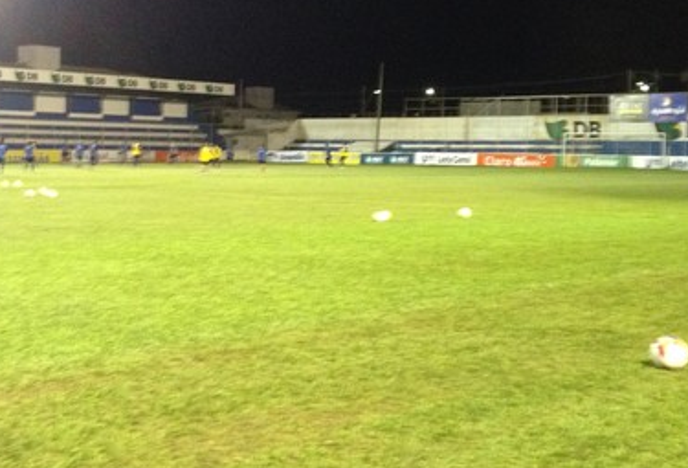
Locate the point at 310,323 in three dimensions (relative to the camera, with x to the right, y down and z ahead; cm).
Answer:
(-30, 79, 755)

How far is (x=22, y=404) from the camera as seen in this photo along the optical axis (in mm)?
5056

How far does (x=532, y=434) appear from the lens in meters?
4.76

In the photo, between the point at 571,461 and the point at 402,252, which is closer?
the point at 571,461

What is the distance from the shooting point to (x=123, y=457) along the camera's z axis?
4.21 metres

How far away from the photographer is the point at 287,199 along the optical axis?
25315 millimetres

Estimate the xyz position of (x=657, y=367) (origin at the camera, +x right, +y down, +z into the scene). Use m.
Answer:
(2.22, 0.94, 6.29)

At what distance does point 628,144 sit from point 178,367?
63.5 meters

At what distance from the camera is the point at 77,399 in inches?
204

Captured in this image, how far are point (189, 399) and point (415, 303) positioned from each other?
3803 millimetres

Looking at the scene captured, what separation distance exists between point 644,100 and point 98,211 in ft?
168

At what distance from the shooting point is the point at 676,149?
62294 millimetres

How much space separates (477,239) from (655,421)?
966cm

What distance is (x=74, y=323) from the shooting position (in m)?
7.35

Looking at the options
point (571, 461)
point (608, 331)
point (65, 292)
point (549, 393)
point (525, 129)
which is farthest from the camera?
point (525, 129)

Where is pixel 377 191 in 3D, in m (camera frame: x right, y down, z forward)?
(1.15, -1.51, 30.17)

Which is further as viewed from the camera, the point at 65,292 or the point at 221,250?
the point at 221,250

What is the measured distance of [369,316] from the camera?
796 cm

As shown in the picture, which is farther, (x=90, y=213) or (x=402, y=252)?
(x=90, y=213)

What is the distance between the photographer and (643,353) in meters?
6.77

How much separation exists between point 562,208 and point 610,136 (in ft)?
154

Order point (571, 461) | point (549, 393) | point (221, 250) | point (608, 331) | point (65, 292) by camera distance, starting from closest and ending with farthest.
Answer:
1. point (571, 461)
2. point (549, 393)
3. point (608, 331)
4. point (65, 292)
5. point (221, 250)

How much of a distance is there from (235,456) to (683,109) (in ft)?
203
